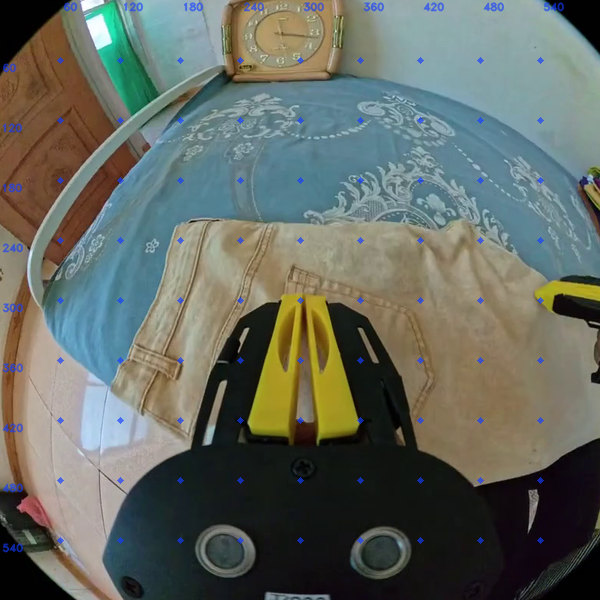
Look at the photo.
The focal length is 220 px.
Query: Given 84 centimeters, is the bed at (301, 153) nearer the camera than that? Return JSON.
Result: {"answer": true}
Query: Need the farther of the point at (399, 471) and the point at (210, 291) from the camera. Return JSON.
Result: {"answer": "point at (210, 291)"}
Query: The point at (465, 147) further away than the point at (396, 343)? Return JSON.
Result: {"answer": true}
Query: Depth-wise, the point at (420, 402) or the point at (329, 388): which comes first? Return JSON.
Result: {"answer": "point at (329, 388)"}
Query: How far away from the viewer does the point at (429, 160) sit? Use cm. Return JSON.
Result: {"answer_cm": 33.1}
